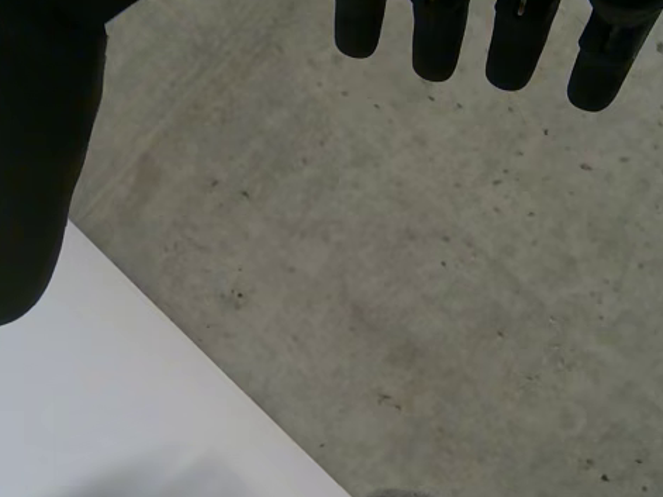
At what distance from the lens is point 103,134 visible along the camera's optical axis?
26.66 inches

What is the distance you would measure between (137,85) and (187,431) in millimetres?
433

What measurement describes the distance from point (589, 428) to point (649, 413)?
66 millimetres

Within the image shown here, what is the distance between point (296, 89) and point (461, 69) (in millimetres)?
188

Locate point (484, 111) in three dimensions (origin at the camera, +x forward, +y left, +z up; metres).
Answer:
(0.628, -0.172, 0.152)

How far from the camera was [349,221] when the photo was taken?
636mm

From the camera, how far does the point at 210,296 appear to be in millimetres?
648

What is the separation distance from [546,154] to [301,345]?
0.347 metres

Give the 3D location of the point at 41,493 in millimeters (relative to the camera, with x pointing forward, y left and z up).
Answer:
(270, 145, -123)

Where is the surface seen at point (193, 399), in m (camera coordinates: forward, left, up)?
(0.507, 0.128, -0.139)

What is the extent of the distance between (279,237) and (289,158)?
92 millimetres

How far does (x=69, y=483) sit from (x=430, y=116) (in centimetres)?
50.7

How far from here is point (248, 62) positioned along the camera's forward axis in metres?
0.663

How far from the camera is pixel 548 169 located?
61.6cm

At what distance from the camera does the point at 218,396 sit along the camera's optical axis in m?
0.561

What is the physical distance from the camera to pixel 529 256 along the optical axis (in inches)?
24.05

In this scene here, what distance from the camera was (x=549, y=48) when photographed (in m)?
0.623

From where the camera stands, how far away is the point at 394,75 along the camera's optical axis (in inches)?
25.30
